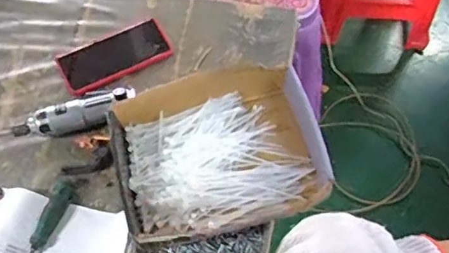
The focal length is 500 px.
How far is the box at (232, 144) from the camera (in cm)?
62.8
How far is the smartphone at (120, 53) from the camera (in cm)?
77.5
